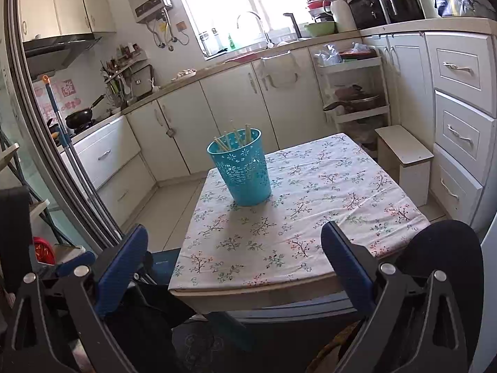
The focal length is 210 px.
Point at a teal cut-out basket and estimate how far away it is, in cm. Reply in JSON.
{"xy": [243, 169], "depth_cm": 46.1}
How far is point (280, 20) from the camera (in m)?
1.498
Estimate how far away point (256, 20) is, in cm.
153.0
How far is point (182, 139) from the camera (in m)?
1.573
